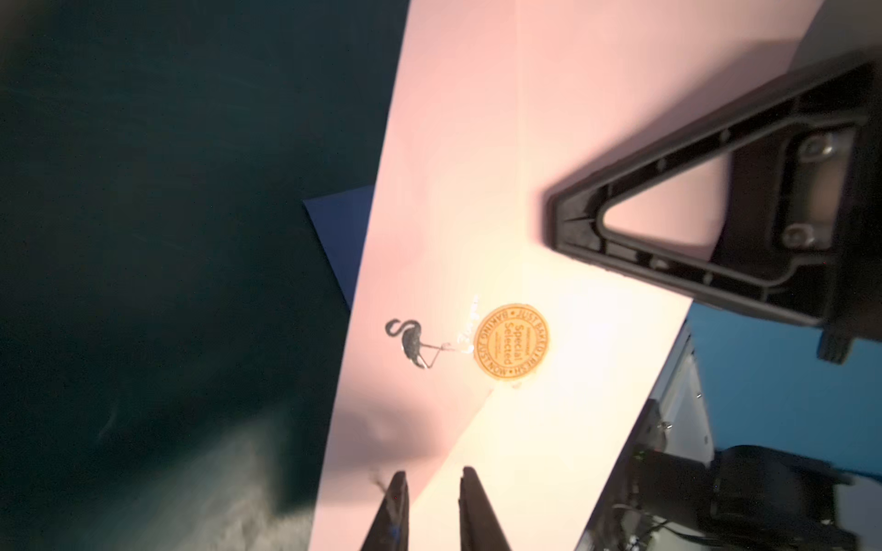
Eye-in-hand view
Question: The cream envelope's position minus the fingertip position, in camera axes x right, y down, z forward, units of cm: what is it?
Answer: (2.7, -10.3, -1.3)

Question: where's the round gold sticker relative to the fingertips? xyz in cm, axes x right, y down, z forward
Answer: (2.6, -4.1, 0.8)

